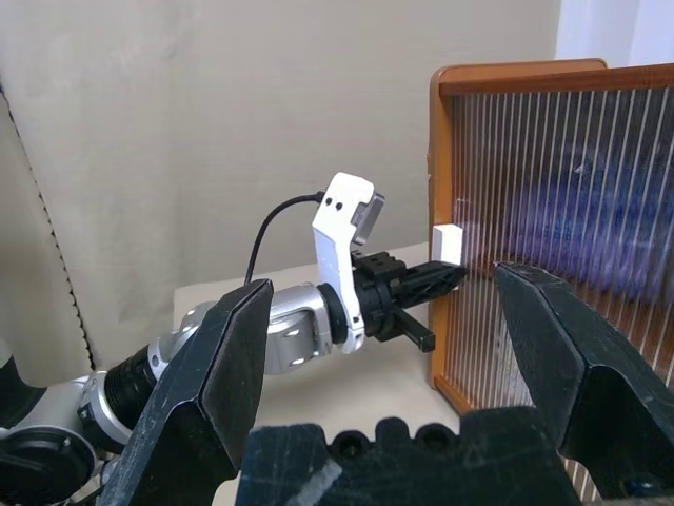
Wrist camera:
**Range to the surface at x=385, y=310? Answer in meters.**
0.318 metres.

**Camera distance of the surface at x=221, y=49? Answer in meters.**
0.672 metres.

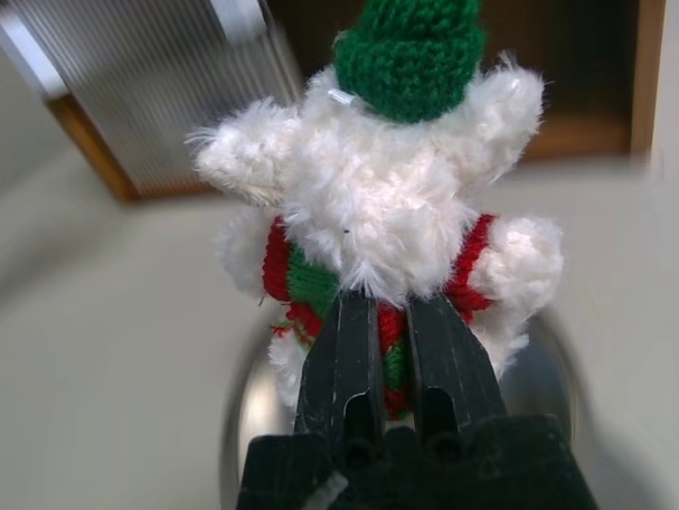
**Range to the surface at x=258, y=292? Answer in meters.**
0.136 metres.

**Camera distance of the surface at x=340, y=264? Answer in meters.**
0.093 metres.

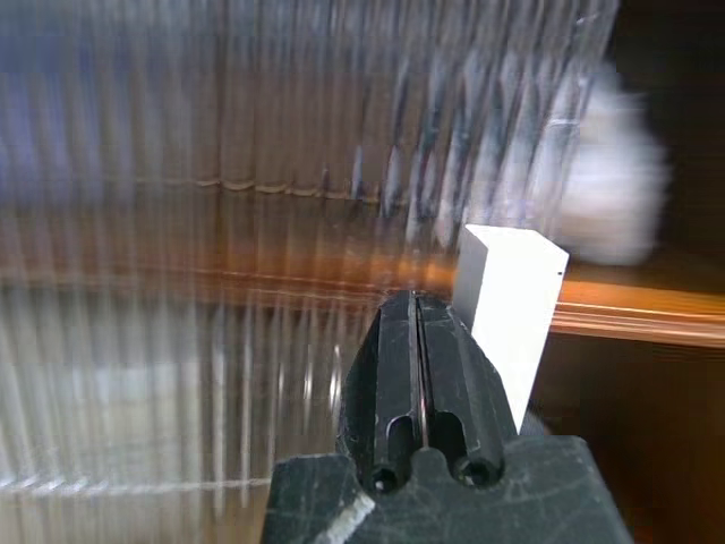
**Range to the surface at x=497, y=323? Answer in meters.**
0.105 metres.

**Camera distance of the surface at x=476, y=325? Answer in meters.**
0.104 metres.

